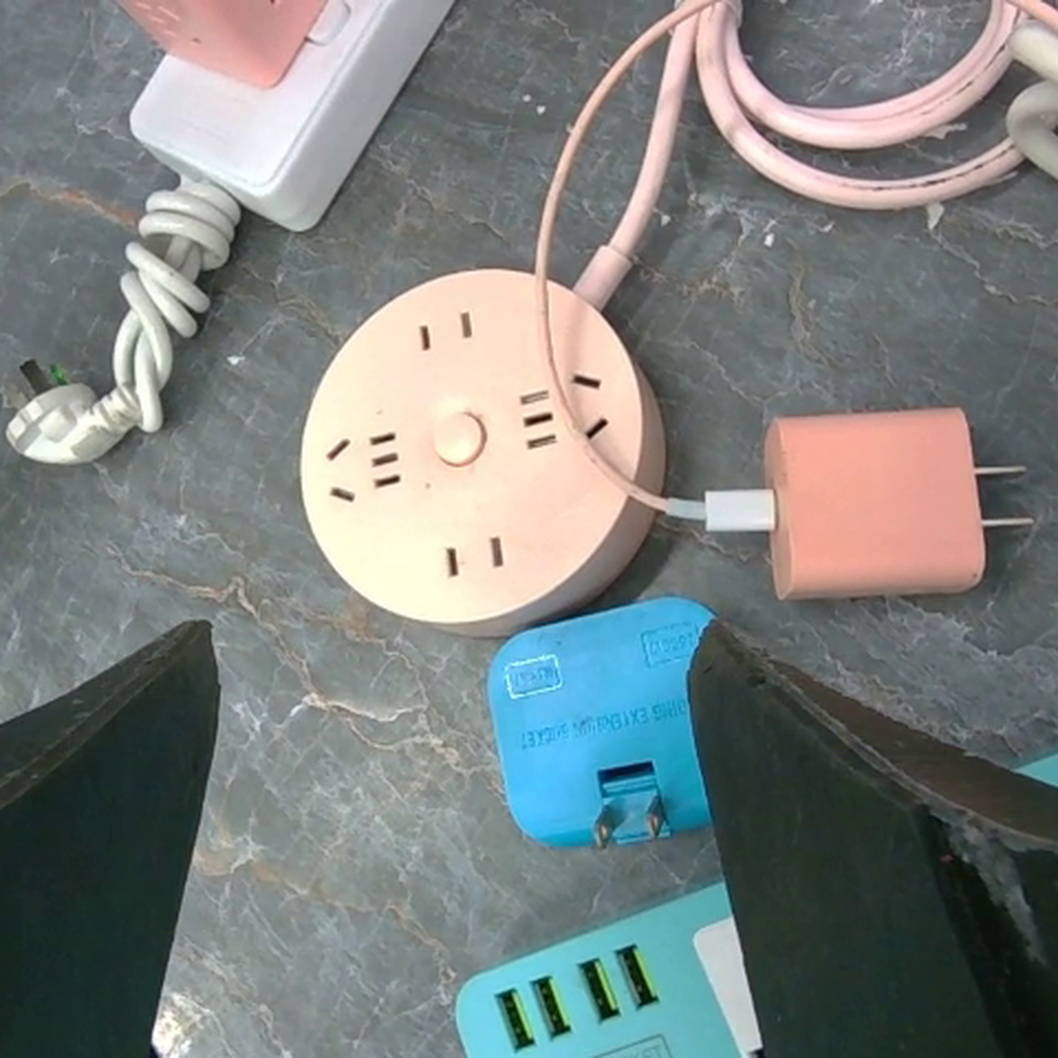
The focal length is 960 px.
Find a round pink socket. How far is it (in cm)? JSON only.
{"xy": [481, 463], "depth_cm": 25.5}
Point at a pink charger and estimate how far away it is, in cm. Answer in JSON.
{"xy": [873, 503], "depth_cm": 21.3}
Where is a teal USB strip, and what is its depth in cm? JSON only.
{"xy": [591, 1003], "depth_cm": 21.5}
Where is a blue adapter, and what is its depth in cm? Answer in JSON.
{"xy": [624, 739], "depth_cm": 23.8}
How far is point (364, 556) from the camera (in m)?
0.262
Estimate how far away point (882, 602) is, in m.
0.237
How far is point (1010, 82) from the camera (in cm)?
25.1
